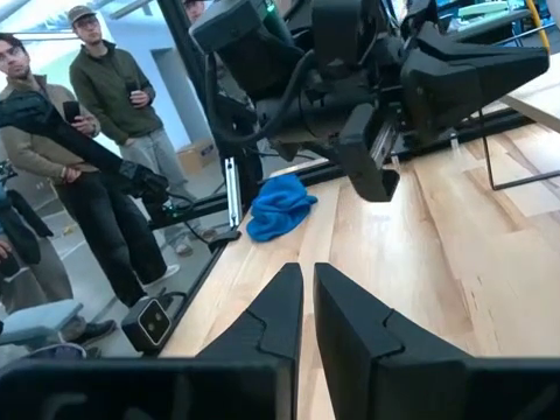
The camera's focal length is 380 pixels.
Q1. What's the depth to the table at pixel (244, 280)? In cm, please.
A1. 50.7 centimetres, roughly.

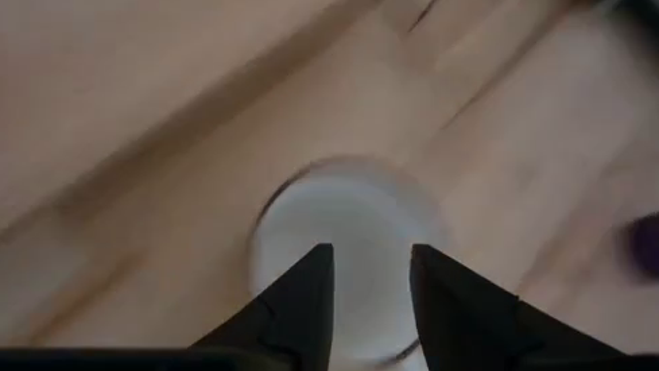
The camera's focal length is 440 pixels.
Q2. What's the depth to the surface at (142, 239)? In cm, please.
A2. 28.2 centimetres, roughly.

